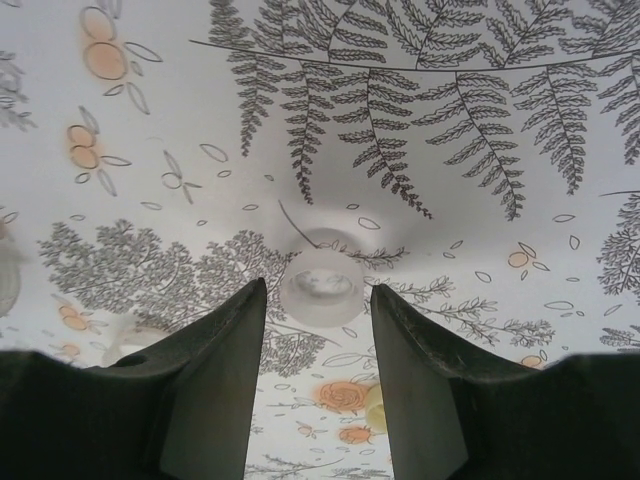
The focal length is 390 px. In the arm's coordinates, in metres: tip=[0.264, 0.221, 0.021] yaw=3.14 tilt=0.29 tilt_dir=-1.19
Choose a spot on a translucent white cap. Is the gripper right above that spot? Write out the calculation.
Translucent white cap: at (323, 280)
Spot straight below the gripper: (320, 271)
Offset right in the picture ≈ 0.001 m
Offset up in the picture ≈ -0.006 m
Picture right, in the arm's axes = (cos(yaw), sin(yaw)) = (cos(3.14), sin(3.14)) = (-1.000, 0.002)
Picture up, in the arm's axes = (-sin(yaw), cos(yaw)) = (-0.002, -1.000)
Move = offset right × picture right + offset up × picture up = 0.001 × (-1.000, 0.002) + (-0.006) × (-0.002, -1.000) = (-0.001, 0.006) m
New position = tip + move = (0.264, 0.221) + (-0.001, 0.006) = (0.263, 0.227) m
Distance to move = √((-0.001)² + 0.006²) = 0.006 m
Lined up (within 0.02 m)? 0.006 < 0.02, so yes
